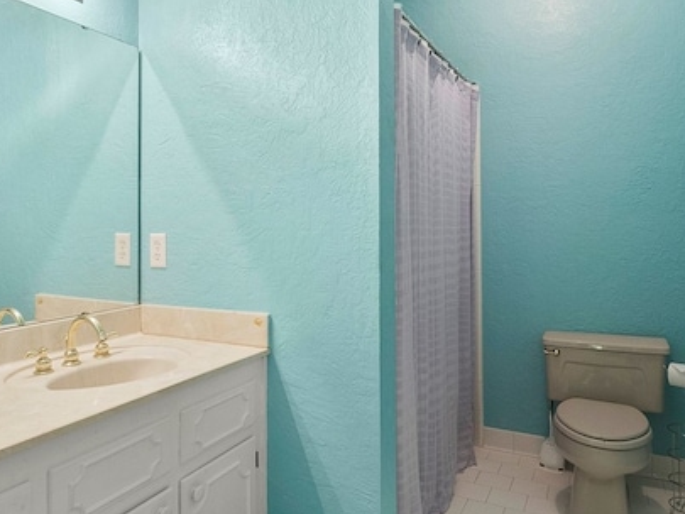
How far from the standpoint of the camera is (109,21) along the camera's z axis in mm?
1669

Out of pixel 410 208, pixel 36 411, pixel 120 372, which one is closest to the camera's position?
pixel 36 411

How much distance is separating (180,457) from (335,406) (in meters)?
0.46

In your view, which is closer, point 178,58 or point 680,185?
point 178,58

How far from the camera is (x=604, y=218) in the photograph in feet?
8.64

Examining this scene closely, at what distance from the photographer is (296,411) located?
5.28 ft

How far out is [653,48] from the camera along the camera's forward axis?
8.19 feet

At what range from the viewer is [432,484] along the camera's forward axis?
7.18 feet

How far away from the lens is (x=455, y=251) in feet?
8.17

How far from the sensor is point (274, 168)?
62.6 inches

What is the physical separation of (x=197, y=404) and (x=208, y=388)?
0.19 feet

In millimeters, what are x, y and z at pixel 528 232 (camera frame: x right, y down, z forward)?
(957, -135, 2779)

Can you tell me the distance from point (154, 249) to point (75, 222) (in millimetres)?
268

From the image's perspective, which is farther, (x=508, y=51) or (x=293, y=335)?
(x=508, y=51)

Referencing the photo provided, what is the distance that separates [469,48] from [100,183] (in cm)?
207

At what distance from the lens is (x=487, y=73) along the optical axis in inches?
110

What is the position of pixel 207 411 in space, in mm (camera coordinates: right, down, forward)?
(-355, 399, 1377)

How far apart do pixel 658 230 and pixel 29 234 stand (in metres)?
2.62

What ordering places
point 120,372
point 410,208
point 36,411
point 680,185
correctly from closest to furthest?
point 36,411, point 120,372, point 410,208, point 680,185

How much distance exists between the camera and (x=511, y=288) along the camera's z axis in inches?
112

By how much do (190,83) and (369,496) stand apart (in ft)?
4.56

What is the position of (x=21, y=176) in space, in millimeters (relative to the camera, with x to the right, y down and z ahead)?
(-937, -234, 1462)

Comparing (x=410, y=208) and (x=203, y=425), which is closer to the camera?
(x=203, y=425)
